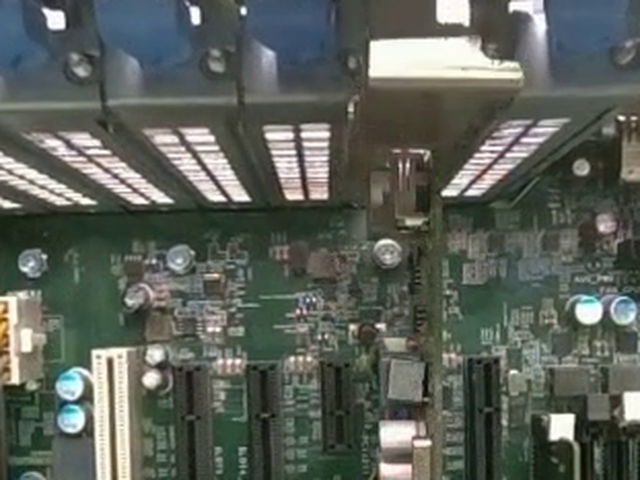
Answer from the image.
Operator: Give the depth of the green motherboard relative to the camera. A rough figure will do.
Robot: About 23cm
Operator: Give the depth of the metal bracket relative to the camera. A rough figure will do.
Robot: About 12cm
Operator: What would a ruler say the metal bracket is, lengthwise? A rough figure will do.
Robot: About 2cm
